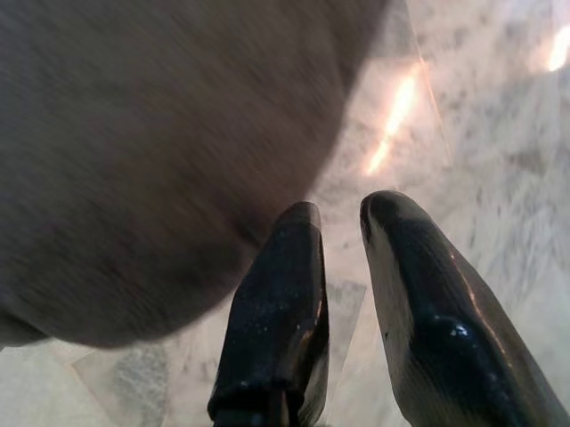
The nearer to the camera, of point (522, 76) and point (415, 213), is point (415, 213).
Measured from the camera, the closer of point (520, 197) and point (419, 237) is point (419, 237).
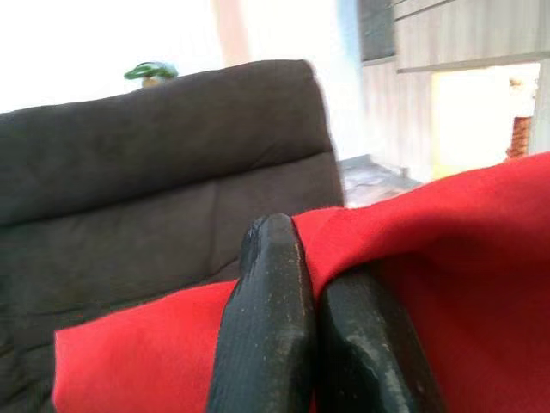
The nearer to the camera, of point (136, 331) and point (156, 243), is point (136, 331).
